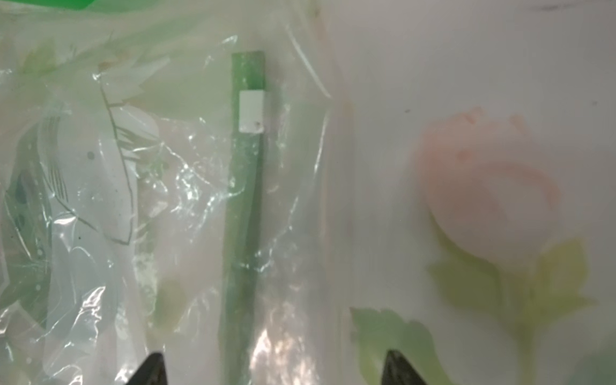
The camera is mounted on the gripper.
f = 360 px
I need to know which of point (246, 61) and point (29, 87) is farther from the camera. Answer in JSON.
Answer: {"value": "point (29, 87)"}
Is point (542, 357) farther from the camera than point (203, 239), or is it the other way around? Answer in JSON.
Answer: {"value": "point (203, 239)"}
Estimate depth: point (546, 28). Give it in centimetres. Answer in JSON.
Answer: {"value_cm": 10.6}
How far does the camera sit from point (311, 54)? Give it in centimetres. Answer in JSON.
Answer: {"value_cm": 12.8}
